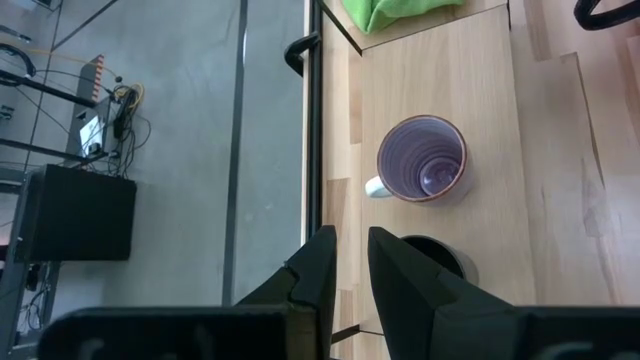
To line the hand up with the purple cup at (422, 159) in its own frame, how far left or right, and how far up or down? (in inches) 4.2 in right and 1.9 in down.
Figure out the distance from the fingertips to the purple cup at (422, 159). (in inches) 11.8 in.
